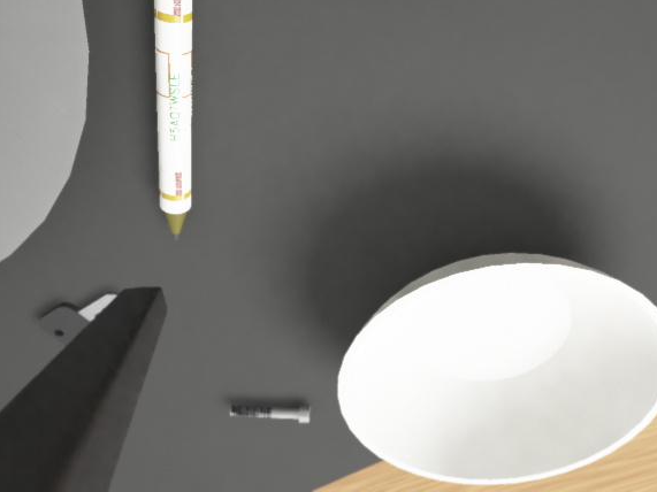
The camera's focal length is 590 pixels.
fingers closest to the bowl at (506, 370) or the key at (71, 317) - the bowl
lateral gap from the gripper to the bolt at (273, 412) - left: 5.5 centimeters
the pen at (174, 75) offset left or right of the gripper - left: 6.7 centimeters
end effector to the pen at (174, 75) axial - 7.7 centimeters
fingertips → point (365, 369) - 11.9 centimeters
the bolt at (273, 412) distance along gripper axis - 8.1 centimeters
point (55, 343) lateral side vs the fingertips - left
